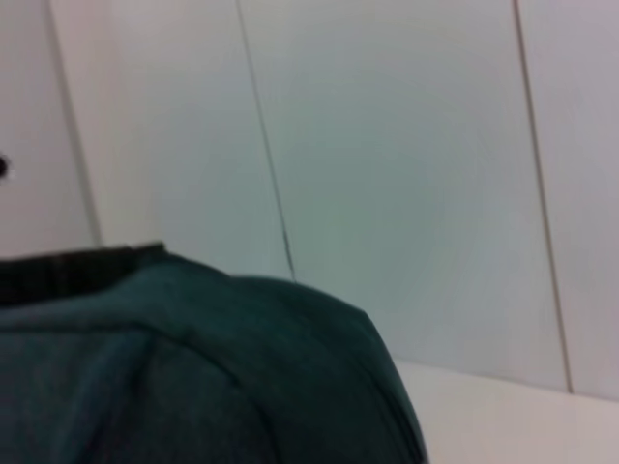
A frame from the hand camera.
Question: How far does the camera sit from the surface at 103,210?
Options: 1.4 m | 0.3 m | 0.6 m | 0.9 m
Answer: 1.4 m

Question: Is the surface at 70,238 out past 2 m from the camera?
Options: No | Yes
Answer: No

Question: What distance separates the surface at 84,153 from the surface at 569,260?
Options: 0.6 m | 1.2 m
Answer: 1.2 m

